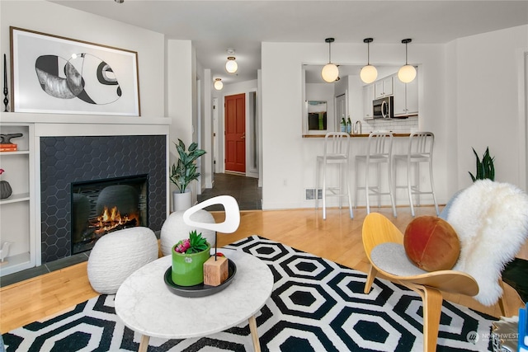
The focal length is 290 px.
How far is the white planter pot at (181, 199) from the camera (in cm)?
357.6
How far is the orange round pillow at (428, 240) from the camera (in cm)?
137.7
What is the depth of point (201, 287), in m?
1.198
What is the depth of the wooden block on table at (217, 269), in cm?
123.3
